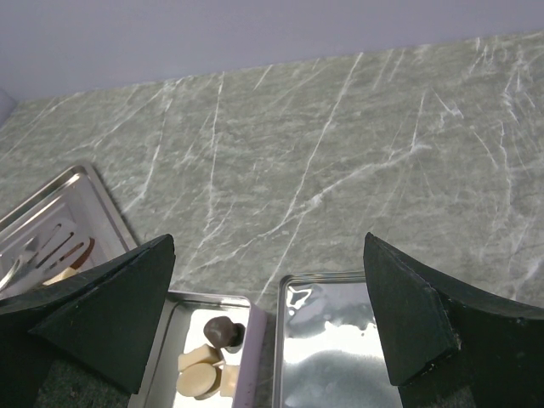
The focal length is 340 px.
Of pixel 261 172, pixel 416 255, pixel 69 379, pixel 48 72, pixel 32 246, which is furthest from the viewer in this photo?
pixel 48 72

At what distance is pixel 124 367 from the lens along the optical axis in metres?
0.102

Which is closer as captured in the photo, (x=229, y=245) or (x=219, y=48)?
(x=229, y=245)

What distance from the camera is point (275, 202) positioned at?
0.421 metres

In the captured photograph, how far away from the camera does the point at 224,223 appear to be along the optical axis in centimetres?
42.6

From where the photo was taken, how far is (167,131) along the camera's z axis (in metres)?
0.556

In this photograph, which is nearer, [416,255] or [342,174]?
[416,255]

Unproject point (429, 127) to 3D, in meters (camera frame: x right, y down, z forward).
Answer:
(0.188, -0.093, 0.415)

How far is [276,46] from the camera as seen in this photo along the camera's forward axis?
546mm

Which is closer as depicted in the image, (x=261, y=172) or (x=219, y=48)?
(x=261, y=172)

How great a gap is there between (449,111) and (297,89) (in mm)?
221

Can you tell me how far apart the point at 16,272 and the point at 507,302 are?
1.982ft

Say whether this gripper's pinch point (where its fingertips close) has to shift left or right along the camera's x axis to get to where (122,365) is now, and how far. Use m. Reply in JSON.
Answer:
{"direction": "left", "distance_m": 0.043}

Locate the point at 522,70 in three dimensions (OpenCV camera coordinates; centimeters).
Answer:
(31.0, -16.7, 42.1)

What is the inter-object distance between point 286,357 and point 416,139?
0.293 metres

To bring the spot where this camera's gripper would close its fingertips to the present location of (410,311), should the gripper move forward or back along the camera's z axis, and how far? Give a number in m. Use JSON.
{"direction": "back", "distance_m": 0.055}

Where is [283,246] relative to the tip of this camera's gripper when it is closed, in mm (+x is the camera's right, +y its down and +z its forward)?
(10, 32, 237)

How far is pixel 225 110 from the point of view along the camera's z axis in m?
0.542

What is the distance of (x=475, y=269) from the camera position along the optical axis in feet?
1.038

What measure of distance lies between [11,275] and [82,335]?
21.08 inches

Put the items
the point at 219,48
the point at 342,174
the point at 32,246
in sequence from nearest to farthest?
the point at 342,174 < the point at 32,246 < the point at 219,48

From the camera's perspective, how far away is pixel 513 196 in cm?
34.2

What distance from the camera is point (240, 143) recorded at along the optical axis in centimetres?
49.2

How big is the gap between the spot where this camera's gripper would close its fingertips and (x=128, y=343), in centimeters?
6.7

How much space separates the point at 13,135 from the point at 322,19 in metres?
0.674

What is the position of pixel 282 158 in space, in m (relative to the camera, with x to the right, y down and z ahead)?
(0.005, -0.060, 0.455)

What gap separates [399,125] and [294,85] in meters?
0.184
